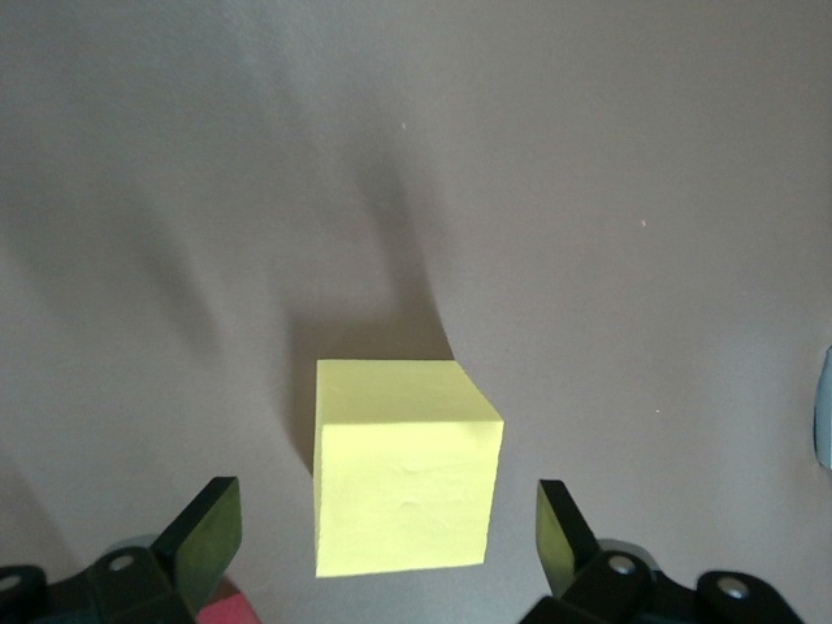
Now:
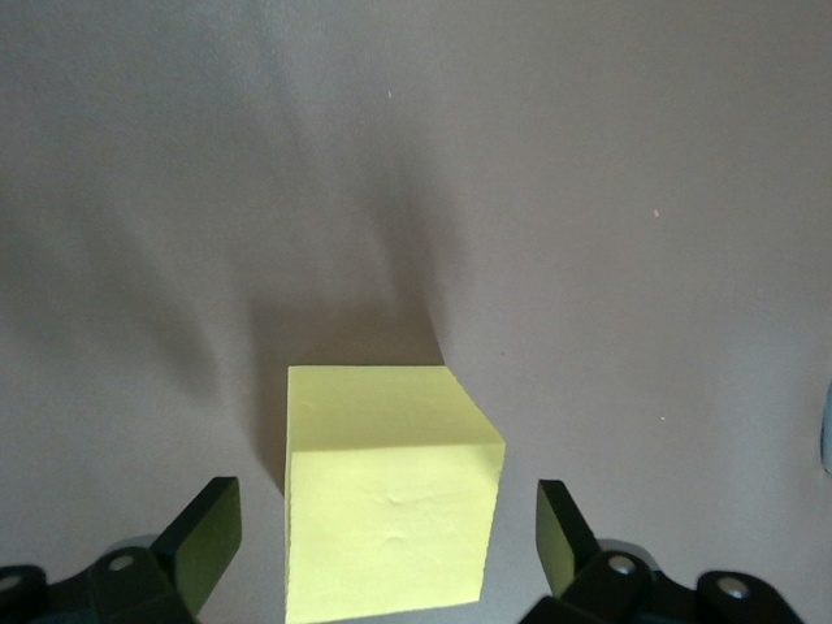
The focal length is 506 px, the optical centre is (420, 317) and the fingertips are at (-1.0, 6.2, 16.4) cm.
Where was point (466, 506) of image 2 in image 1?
[470, 476]
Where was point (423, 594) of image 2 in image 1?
[433, 554]
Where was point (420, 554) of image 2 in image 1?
[431, 518]
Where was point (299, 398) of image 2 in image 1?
[327, 384]
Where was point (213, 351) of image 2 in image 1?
[251, 346]
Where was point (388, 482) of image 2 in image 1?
[403, 453]
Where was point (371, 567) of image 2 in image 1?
[389, 528]
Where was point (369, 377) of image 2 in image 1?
[387, 369]
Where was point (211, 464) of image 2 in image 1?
[250, 445]
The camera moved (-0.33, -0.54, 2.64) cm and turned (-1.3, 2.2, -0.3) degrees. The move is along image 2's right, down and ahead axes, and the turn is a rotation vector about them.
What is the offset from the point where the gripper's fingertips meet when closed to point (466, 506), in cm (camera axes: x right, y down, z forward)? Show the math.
Same point in image 1: (470, 476)
Lens distortion: small
Corrected for the turn = (470, 476) rotated by (1.3, -2.2, 0.3) degrees = (449, 463)
Shift in y = 463 − 506 = -43 px
Pixels from centre = 463 − 317 = 146 px
Depth = (focal length × move down − pixels from centre × move ahead) / shift = (506 × (-0.54) − 146 × 2.64) / (-43) = (-273.24 − 385.44) / (-43) = -658.68 / (-43) = 15.3 cm
Right of the camera = (x − centre x) × depth / focal length = (466 − 420) × 15.3 / 506 = 1.4 cm
Down from the camera = (y − centre y) × depth / focal length = (506 − 317) × 15.3 / 506 = 5.7 cm
Offset = (right, down, depth) − fingertips = (1.4, 5.7, 15.3) − (-1.0, 6.2, 16.4) = (2.4, -0.5, -1.1) cm
Between the fingers? maybe
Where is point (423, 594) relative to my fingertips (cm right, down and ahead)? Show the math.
Same point in image 1: (433, 554)
Lens distortion: small
Corrected for the turn = (433, 554) rotated by (1.3, -2.2, 0.3) degrees = (412, 540)
Shift in y = 540 − 594 = -54 px
Pixels from centre = 540 − 317 = 223 px
Depth = (focal length × move down − pixels from centre × move ahead) / shift = (506 × (-0.54) − 223 × 2.64) / (-54) = (-273.24 − 588.72) / (-54) = -861.96 / (-54) = 16.0 cm
Right of the camera = (x − centre x) × depth / focal length = (423 − 420) × 16.0 / 506 = 0.1 cm
Down from the camera = (y − centre y) × depth / focal length = (594 − 317) × 16.0 / 506 = 8.8 cm
Offset = (right, down, depth) − fingertips = (0.1, 8.8, 16.0) − (-1.0, 6.2, 16.4) = (1.1, 2.6, -0.4) cm
Between the fingers? no
